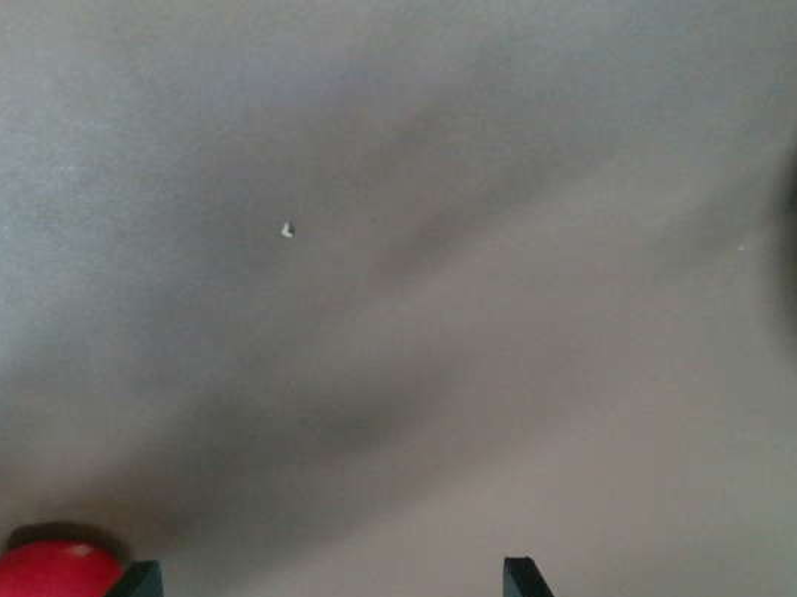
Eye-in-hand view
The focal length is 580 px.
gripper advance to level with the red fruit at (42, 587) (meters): 0.11
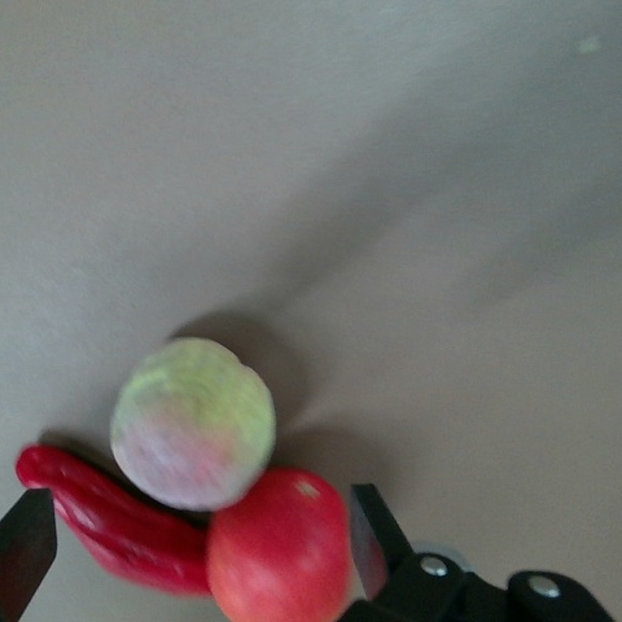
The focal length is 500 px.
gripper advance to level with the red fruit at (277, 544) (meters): 0.05
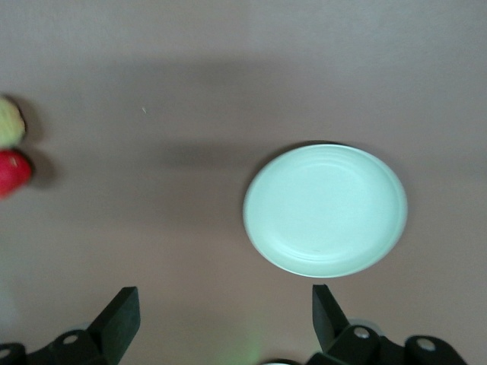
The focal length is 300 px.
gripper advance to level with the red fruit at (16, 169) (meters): 0.29
